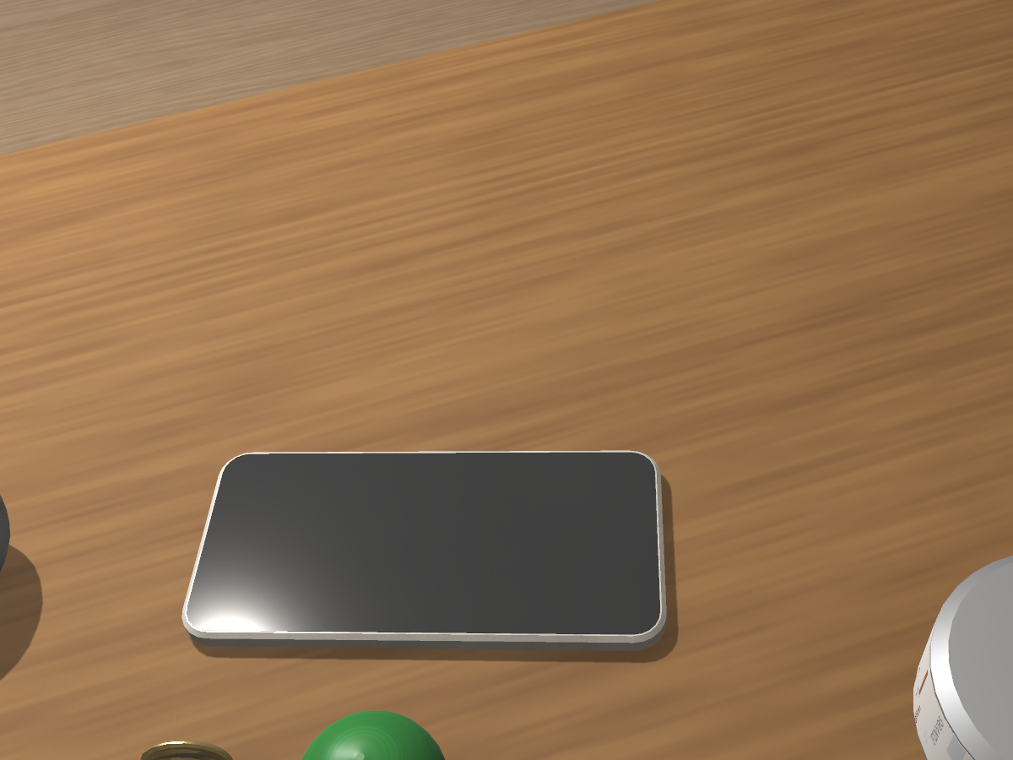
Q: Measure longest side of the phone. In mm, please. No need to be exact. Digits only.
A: 156
